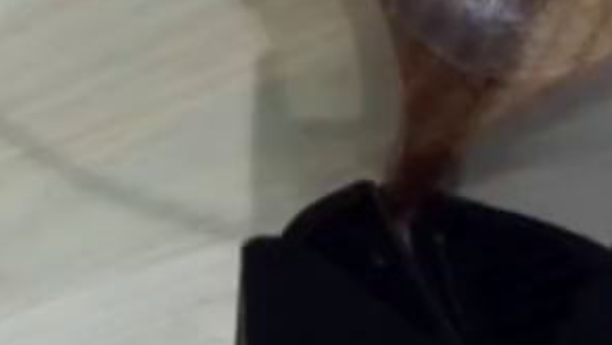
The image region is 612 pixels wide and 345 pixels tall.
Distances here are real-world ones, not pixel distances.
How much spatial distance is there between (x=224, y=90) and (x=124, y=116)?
0.030 meters

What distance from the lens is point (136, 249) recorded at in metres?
0.234

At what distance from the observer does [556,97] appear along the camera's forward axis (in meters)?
0.204

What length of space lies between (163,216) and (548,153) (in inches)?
4.34

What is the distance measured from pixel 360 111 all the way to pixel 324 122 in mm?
10

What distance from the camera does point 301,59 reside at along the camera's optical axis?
201 mm

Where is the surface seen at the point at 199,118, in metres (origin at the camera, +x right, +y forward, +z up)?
(-0.030, 0.210, 0.015)

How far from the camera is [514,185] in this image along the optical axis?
0.725ft

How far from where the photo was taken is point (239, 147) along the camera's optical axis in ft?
0.703

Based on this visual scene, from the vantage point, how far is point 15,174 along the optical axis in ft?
0.726

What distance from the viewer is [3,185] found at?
0.734 feet

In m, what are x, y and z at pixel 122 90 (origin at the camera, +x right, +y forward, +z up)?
(-0.051, 0.206, 0.023)

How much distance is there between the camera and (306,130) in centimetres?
21.1

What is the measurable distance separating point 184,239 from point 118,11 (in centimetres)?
7.3

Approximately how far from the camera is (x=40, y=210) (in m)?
0.228

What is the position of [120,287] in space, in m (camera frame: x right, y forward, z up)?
(-0.060, 0.242, -0.037)

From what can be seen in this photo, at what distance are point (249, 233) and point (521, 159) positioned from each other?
8.0 cm
